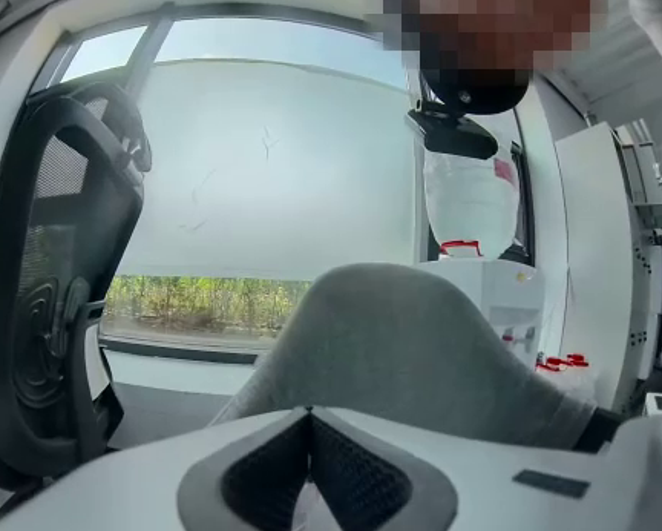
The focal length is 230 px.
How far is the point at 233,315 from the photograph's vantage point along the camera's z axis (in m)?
0.993

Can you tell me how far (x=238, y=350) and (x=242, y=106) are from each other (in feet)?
3.986

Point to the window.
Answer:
(275, 161)

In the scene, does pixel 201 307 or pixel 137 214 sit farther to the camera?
pixel 201 307

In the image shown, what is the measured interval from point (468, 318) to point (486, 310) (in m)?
0.177

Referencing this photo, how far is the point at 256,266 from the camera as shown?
3.300 feet

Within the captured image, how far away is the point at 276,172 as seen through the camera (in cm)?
105.4

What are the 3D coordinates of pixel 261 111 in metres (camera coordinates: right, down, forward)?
(-0.336, -0.802, 1.053)

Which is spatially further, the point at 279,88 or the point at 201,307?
the point at 279,88

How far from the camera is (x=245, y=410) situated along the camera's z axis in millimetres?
167

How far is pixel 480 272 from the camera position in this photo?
0.451 meters

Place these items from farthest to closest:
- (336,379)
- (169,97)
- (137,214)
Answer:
(169,97), (137,214), (336,379)

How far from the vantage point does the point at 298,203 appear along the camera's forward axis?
107.0 cm

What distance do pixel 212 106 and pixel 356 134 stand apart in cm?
76.3

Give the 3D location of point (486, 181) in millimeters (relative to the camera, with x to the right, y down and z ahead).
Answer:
(396, -217, 532)

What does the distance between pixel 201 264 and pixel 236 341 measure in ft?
1.300

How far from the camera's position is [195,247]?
93.8 cm

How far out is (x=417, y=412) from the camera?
281mm
